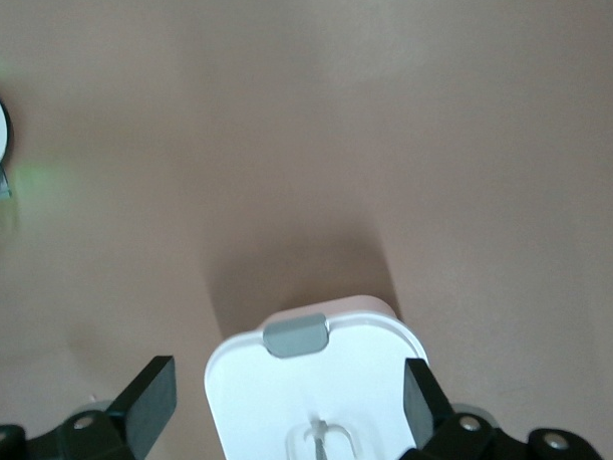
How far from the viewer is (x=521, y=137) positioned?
465mm

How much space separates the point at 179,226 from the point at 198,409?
11.27 inches

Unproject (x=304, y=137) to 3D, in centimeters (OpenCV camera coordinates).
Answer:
(-0.3, -12.1, 51.0)

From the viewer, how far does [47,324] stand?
2.052 ft

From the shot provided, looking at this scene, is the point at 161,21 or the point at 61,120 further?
the point at 61,120

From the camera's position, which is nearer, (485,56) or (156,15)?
(485,56)

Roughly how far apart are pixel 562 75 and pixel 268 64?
1.167ft

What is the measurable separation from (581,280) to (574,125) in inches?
7.56

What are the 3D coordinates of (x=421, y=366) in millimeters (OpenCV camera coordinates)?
(41, 49, 138)

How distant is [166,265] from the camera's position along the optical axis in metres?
0.573

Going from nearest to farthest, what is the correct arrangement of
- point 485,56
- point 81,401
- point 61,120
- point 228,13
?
point 485,56
point 228,13
point 61,120
point 81,401

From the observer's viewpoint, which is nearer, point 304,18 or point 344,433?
point 344,433

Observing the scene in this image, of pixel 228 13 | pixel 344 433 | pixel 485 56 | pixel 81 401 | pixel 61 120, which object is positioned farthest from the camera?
pixel 81 401

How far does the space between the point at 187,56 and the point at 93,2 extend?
152mm

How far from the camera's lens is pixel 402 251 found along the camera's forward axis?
0.511m

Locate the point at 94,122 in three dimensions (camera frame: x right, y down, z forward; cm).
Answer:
(-30.2, -15.4, 55.8)

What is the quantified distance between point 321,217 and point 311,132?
113 mm

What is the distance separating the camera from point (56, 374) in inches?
25.09

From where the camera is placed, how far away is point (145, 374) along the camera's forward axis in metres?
0.134

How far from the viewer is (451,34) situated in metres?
0.461

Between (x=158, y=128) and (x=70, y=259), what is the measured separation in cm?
25.0

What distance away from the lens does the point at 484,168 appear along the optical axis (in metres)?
0.477

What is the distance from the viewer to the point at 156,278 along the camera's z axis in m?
0.579
